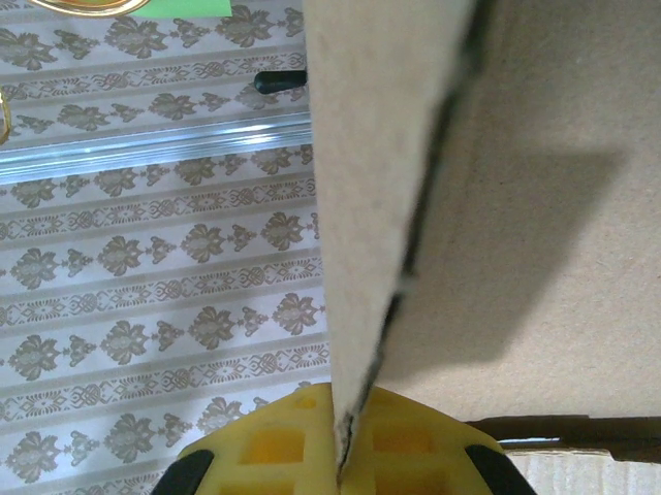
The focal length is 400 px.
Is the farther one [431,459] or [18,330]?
[18,330]

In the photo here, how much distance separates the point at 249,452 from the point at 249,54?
582 millimetres

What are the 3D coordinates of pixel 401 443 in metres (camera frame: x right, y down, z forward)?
(0.012, 0.036, 0.072)

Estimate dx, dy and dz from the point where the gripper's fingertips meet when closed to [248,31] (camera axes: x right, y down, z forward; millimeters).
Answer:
(-111, -314, 422)

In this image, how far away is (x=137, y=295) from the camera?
649 millimetres

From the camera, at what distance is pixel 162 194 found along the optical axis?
2.274 feet

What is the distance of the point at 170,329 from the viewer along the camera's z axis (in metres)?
0.64

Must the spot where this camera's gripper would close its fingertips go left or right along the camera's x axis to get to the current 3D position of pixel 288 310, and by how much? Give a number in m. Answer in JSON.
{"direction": "left", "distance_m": 0.074}

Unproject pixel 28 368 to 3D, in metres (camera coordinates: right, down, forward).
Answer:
(-0.468, 0.186, 0.611)

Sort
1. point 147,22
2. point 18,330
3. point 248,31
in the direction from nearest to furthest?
point 147,22 → point 248,31 → point 18,330

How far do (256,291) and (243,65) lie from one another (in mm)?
344

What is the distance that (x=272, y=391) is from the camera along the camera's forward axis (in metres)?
0.62

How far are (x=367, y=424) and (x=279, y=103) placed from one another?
668 millimetres

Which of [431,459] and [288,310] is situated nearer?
[431,459]

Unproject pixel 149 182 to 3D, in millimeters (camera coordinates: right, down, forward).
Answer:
(-320, -113, 697)

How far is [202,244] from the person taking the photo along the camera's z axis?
0.68 metres

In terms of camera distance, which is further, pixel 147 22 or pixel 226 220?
pixel 226 220

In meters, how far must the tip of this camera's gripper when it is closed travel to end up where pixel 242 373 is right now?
0.58

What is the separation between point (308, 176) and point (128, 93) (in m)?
0.30

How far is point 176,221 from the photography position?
2.241 feet

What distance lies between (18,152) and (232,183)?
1.143 ft

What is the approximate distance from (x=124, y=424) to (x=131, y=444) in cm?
3.2

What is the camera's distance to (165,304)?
648 mm

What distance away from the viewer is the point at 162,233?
676 millimetres

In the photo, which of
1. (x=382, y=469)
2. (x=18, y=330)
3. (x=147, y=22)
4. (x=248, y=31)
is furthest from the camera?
(x=18, y=330)

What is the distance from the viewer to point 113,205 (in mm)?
682

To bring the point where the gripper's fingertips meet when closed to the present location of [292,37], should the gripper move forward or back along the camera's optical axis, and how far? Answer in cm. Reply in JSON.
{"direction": "forward", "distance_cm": 44.5}
